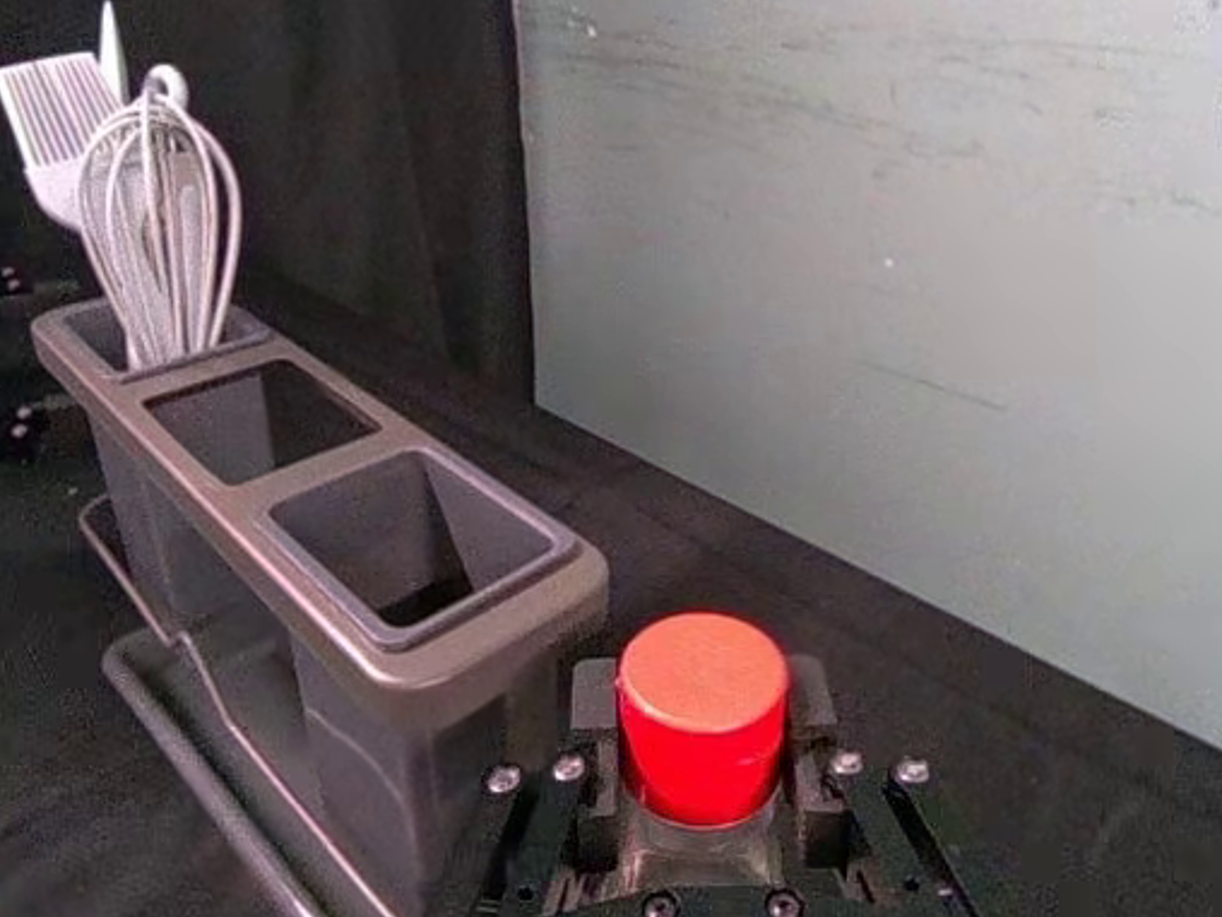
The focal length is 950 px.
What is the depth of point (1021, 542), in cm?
73.8
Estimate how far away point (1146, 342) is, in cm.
62.7
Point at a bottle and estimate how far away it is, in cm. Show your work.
Location: (706, 711)
Edges: (624, 754), (778, 760)
Size in pixels = √((778 − 624)² + (760 − 754)²) = 154 px
Real size ≈ 2.3 cm
Distance = focal length × real size / size in pixels = 950 × 2.3 / 154 = 14.2 cm
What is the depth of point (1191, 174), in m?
0.578
